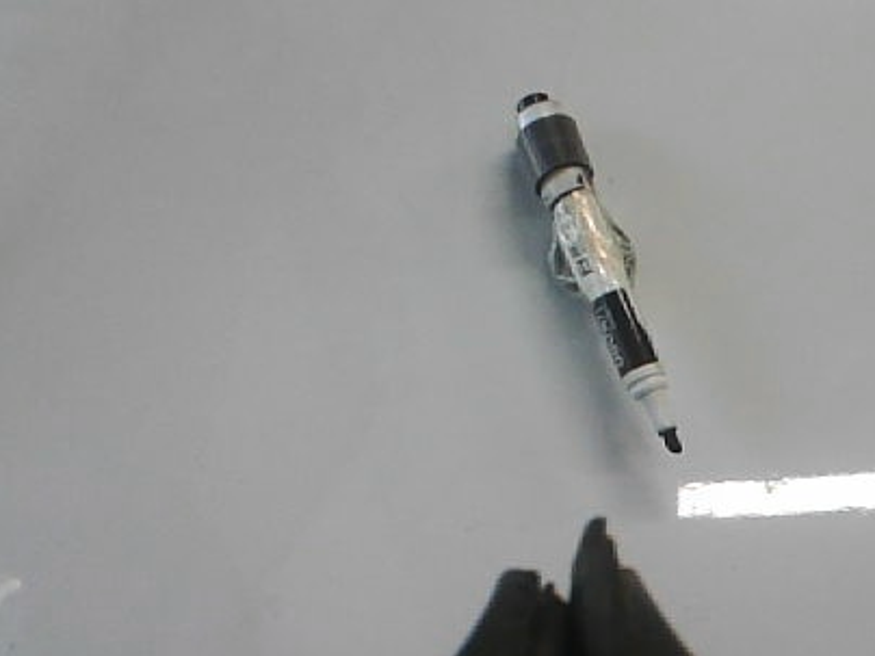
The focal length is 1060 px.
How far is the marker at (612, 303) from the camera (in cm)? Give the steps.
Real size: about 13.6 cm
Edges: (520, 101), (680, 452)
Size in the image = sqrt((680 - 520)^2 + (452 - 101)^2) = 386 px
Distance = focal length * real size / size in the image = 1060 * 13.6 / 386 = 37.3 cm
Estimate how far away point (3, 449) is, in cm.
37.9
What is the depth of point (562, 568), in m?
0.366
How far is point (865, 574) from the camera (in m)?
0.361
